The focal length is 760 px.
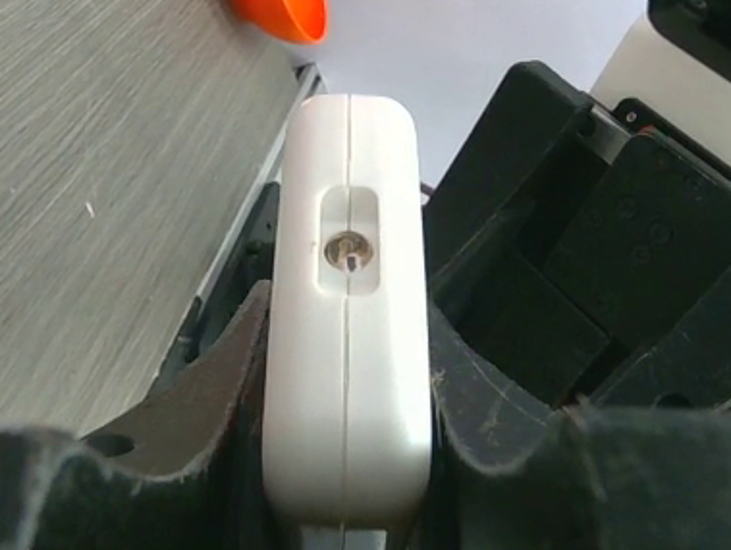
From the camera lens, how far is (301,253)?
103 millimetres

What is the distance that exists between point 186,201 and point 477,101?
1.249 ft

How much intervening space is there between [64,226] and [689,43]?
0.997 feet

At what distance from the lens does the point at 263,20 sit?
1.955ft

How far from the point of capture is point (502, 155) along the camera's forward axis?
0.626 ft

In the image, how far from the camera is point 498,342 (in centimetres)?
21.8

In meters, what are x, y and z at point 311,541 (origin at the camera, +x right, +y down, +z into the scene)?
(-0.007, 0.033, 0.097)

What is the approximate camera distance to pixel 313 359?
0.307 ft

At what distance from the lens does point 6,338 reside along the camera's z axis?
329mm

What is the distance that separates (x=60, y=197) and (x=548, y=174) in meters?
0.27

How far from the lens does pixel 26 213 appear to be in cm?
35.1

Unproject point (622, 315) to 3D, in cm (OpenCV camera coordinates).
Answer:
(6.5, 1.0, 19.4)

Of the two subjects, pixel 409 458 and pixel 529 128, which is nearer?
pixel 409 458

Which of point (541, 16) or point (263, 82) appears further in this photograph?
point (541, 16)

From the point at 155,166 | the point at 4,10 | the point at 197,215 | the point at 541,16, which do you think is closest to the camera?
the point at 4,10

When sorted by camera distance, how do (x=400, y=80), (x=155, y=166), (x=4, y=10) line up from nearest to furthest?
(x=4, y=10) → (x=155, y=166) → (x=400, y=80)

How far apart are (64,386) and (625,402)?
0.27 meters

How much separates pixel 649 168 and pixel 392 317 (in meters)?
0.11

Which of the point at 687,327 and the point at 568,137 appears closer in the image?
the point at 687,327

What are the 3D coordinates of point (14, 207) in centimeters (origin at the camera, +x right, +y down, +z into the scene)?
(-16.2, -3.1, 34.5)

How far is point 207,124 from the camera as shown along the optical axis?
53.2cm

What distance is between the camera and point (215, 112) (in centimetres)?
54.5

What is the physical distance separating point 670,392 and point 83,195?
0.32 metres
